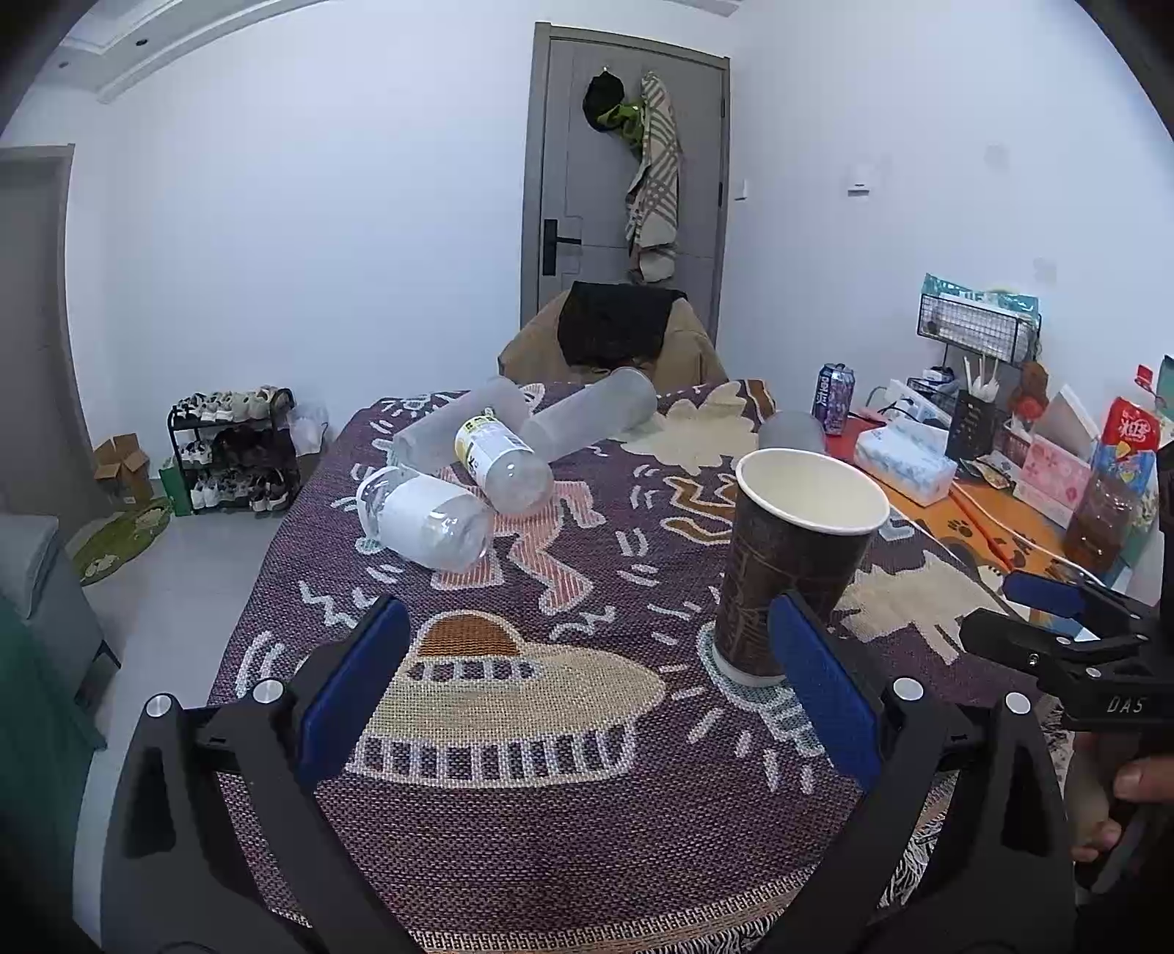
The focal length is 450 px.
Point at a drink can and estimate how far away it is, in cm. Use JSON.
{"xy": [837, 382], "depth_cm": 64.8}
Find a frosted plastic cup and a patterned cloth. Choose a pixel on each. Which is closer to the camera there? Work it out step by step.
Frosted plastic cup: at (617, 402), depth ≈ 59.1 cm
Patterned cloth: at (560, 776), depth ≈ 20.1 cm
Comparison: 20.1 < 59.1
Closer: patterned cloth
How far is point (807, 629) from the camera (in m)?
0.09
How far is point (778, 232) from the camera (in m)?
1.43
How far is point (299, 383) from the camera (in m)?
1.69
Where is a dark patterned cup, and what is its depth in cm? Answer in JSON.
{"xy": [792, 551], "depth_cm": 19.7}
